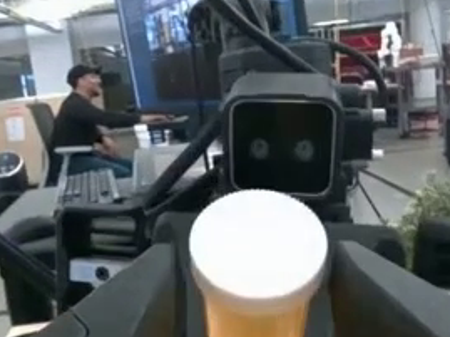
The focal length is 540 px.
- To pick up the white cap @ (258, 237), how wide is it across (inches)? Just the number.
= 1.0
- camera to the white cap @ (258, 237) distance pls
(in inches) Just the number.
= 4.2
